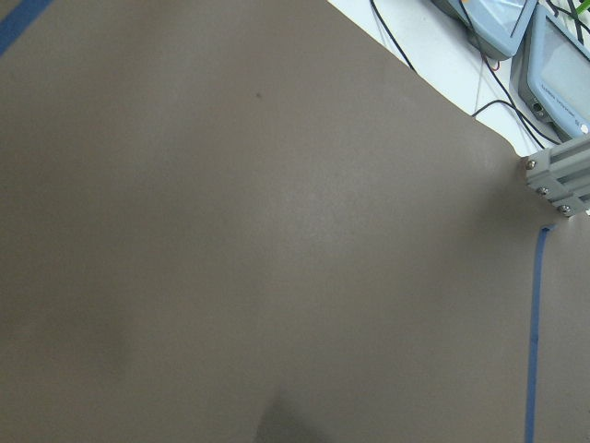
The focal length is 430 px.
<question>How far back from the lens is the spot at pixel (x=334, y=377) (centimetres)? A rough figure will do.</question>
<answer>approx. 24 centimetres</answer>
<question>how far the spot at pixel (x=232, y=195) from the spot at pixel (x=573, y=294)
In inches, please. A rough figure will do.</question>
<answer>approx. 13 inches</answer>
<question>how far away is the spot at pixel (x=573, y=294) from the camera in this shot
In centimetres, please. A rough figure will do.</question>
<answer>approx. 39 centimetres</answer>
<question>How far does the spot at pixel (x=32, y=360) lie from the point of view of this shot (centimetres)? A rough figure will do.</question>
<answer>approx. 17 centimetres</answer>
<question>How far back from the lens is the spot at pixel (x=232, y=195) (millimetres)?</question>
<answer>approx. 242 millimetres</answer>
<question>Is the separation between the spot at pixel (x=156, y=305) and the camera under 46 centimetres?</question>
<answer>yes</answer>
